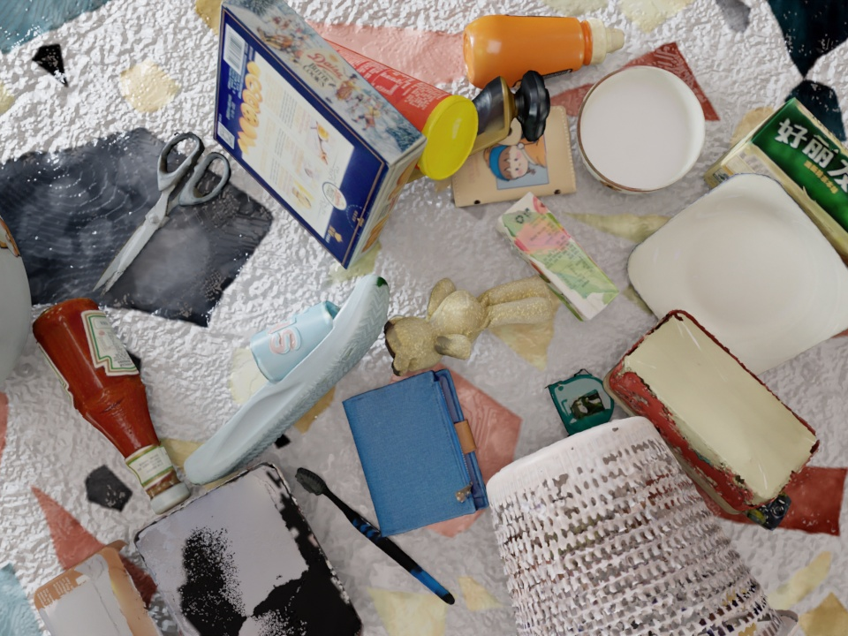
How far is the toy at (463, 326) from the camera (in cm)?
72.8
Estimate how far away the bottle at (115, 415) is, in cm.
72.8
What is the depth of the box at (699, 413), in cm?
69.4
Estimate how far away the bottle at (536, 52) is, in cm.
74.8
